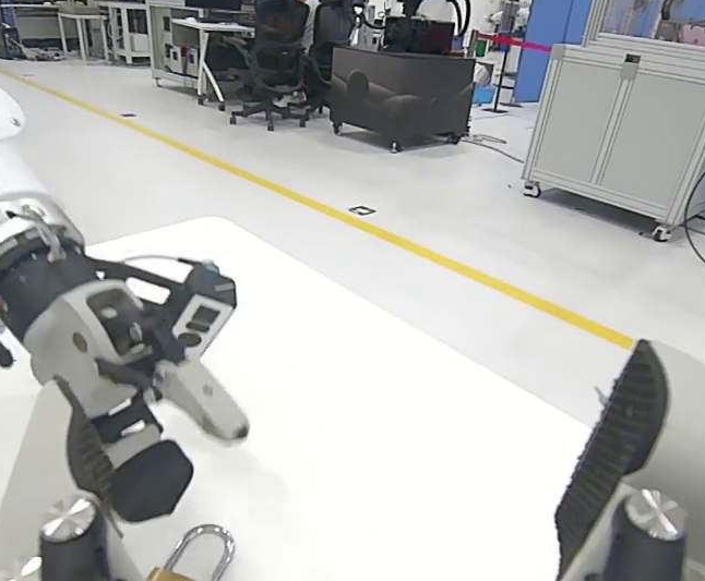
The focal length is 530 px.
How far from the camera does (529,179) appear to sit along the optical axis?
3.359 metres

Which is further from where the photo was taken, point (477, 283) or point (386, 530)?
point (477, 283)

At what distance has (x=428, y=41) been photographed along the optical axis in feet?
13.397

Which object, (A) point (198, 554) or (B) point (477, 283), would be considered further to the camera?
(B) point (477, 283)

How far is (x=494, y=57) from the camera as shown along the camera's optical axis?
6.903 m

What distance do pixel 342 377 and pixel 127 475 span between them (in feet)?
0.847

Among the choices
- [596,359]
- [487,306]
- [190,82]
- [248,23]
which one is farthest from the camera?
[190,82]

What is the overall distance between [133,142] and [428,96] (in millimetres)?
2207

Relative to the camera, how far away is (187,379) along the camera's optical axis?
11.25 inches

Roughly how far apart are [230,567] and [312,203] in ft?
8.908

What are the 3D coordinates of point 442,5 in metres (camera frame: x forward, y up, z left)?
(4.061, 2.104, -0.680)

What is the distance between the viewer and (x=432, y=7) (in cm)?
393.9

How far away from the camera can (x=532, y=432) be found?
1.481ft

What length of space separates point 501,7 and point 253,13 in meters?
3.387

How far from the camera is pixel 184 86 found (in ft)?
19.067

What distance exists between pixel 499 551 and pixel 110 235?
2389 mm

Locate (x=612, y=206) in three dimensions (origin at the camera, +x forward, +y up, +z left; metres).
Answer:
(3.263, 0.503, -1.588)

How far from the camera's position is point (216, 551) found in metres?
0.321

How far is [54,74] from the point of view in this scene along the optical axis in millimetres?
5571

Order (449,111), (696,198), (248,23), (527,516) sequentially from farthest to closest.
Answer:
(248,23)
(449,111)
(696,198)
(527,516)

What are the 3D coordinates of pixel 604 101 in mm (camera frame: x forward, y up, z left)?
(2917, 1004, -1353)

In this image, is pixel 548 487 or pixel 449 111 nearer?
pixel 548 487

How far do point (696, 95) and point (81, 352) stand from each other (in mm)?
3110
